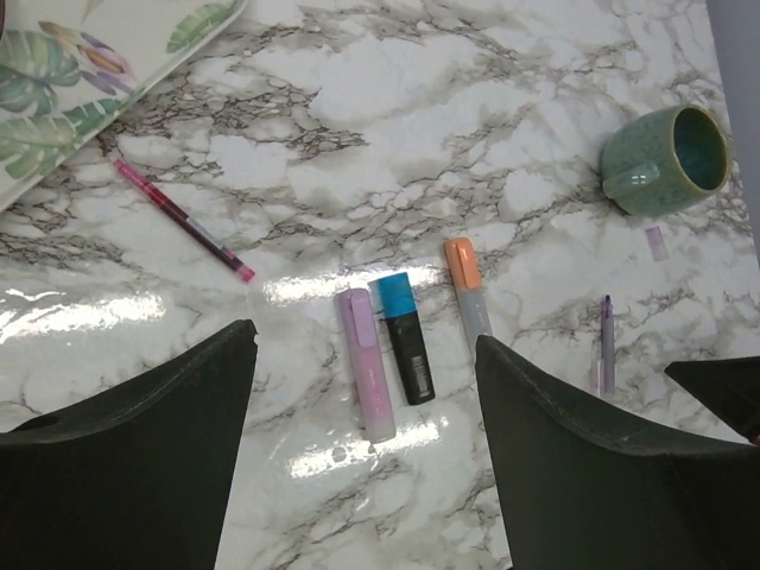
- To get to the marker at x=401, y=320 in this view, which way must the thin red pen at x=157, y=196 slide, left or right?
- right
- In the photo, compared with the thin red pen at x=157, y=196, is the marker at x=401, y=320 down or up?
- down
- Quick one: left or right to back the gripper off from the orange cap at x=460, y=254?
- left
